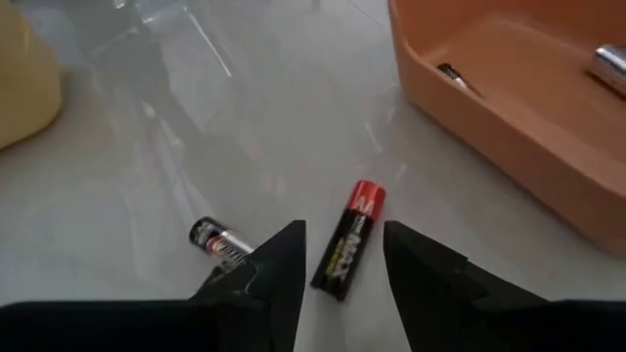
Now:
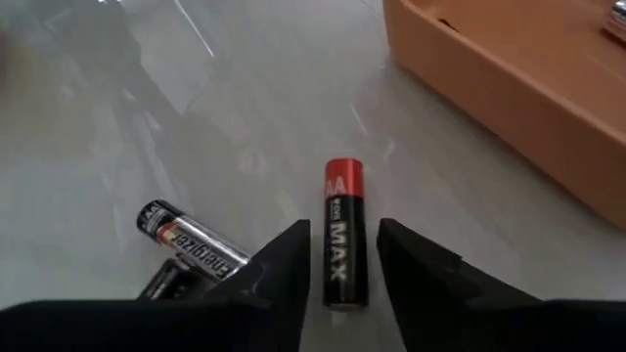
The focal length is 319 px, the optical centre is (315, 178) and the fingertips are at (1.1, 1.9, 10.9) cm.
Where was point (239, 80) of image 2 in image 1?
[260, 105]
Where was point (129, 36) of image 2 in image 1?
[161, 64]
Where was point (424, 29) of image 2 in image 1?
[430, 77]
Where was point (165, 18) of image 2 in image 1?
[186, 37]
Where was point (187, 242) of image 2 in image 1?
[233, 252]
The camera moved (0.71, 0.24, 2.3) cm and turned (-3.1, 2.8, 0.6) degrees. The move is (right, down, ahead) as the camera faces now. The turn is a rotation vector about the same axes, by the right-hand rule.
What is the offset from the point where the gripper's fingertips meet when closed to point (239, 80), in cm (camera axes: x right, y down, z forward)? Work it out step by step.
Same point in image 1: (260, 105)
Lens distortion: small
Corrected for the turn = (260, 105) rotated by (3.1, -2.8, -0.6) degrees = (242, 86)
Parallax in y = 86 - 80 = 6 px, too small to triangulate
Estimated depth ≈ 15.7 cm
Right of the camera = (x - centre x) · depth / focal length = (239 - 315) · 15.7 / 319 = -3.7 cm
Down from the camera = (y - centre y) · depth / focal length = (80 - 178) · 15.7 / 319 = -4.8 cm
From the fingertips = (right, down, depth) - fingertips = (-3.7, -4.8, 15.7) - (1.1, 1.9, 10.9) = (-4.8, -6.7, 4.8) cm
If I closed now, would that point be between the fingertips? no
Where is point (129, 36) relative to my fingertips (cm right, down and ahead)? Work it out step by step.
Same point in image 1: (161, 64)
Lens distortion: small
Corrected for the turn = (161, 64) rotated by (3.1, -2.8, -0.6) degrees = (136, 43)
Parallax in x = 136 - 129 = 7 px, too small to triangulate
Estimated depth ≈ 18.9 cm
Right of the camera ≈ -11.2 cm
Down from the camera ≈ -8.5 cm
From the fingertips = (right, down, depth) - fingertips = (-11.2, -8.5, 18.9) - (1.1, 1.9, 10.9) = (-12.3, -10.4, 8.0) cm
If I closed now, would that point be between the fingertips? no
